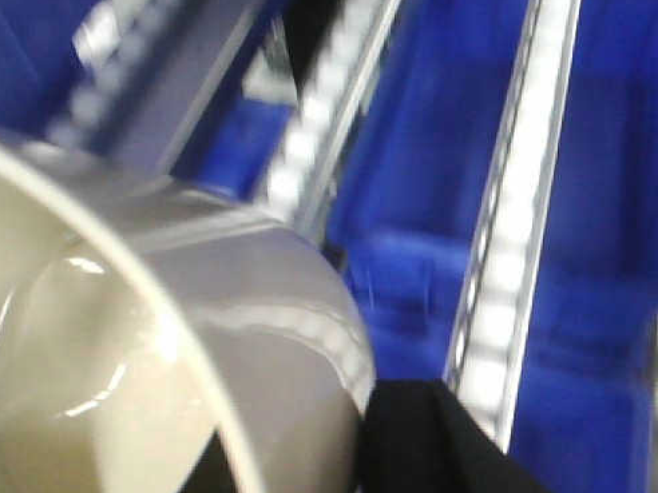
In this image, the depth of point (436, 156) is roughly 85.8 cm.
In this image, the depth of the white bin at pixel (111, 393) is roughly 15.5 cm.
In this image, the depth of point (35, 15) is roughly 45.9 cm.
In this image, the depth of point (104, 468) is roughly 15.3 cm.
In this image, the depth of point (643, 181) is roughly 80.9 cm.
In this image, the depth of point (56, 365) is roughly 15.5 cm.
